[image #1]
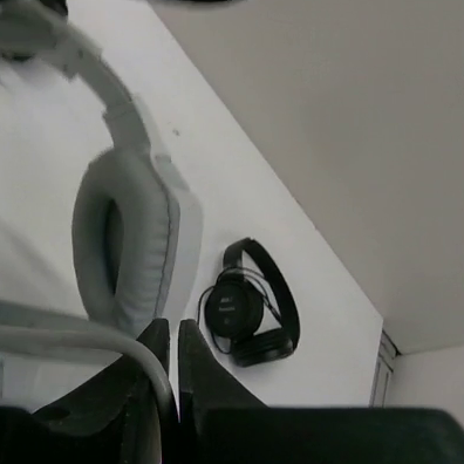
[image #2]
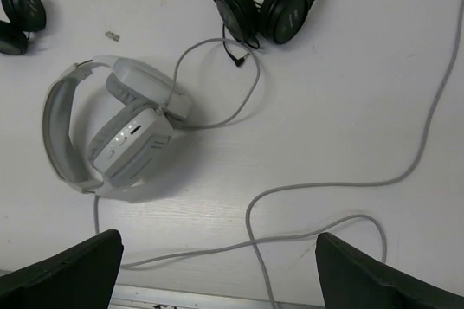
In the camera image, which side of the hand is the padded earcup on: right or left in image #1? Left
